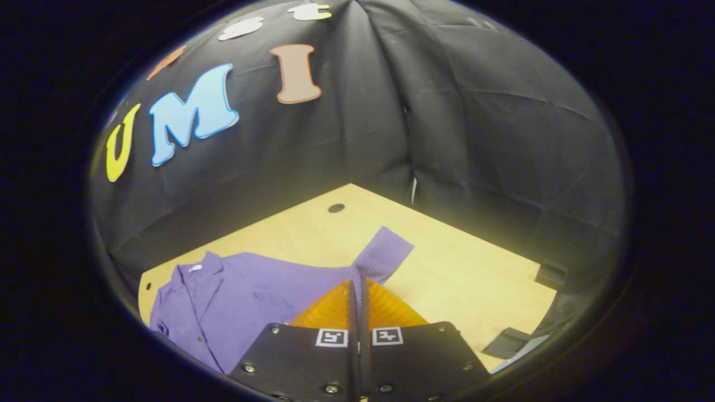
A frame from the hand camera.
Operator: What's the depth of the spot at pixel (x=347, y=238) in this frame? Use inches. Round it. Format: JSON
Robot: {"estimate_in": 14}
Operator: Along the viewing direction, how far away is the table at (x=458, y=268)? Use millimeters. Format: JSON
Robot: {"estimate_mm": 238}
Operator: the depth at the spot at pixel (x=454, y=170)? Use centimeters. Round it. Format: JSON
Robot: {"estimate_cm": 53}
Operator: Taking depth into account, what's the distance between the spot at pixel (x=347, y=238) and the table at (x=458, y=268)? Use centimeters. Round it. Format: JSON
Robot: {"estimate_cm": 23}
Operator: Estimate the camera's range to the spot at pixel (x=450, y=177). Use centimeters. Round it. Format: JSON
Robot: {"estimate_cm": 55}
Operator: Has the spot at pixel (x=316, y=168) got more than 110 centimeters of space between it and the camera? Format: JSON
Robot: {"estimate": false}
